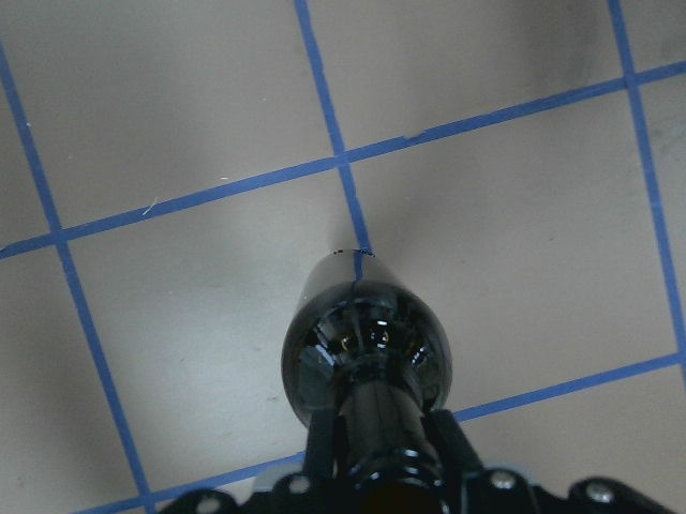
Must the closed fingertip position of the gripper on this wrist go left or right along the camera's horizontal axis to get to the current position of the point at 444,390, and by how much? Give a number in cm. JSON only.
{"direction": "right", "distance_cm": 2.8}

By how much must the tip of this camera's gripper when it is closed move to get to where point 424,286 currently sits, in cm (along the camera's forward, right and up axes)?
(25.6, 5.3, 3.3)

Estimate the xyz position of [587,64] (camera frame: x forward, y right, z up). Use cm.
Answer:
(39.8, 19.2, 15.3)

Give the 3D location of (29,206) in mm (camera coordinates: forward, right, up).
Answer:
(402, -261, 39)

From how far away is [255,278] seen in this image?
412 mm

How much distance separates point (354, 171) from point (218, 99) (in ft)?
0.403

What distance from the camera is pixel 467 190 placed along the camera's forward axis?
0.407m

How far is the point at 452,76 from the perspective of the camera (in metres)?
0.397

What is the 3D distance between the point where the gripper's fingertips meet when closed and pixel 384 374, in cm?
2.1

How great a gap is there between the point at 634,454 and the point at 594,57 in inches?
13.52

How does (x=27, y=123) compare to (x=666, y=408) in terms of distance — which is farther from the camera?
(x=666, y=408)

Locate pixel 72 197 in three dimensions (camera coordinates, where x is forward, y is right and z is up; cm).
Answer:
(40.2, -22.5, 4.6)

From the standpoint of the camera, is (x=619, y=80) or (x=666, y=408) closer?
(x=619, y=80)

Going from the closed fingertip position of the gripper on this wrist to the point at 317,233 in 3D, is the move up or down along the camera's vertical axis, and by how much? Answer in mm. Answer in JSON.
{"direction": "up", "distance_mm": 76}

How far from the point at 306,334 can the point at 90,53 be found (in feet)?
1.073

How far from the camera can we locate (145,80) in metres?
0.393

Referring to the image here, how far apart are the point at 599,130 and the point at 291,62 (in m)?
0.256

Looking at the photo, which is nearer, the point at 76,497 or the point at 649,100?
the point at 649,100

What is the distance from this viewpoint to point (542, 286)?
0.418 m

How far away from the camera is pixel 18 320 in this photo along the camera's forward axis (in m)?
0.412

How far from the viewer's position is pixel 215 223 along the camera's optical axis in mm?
406

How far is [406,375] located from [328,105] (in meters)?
0.278

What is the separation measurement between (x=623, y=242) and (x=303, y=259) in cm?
26.8

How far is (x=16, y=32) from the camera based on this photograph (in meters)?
0.387

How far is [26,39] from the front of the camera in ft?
1.270
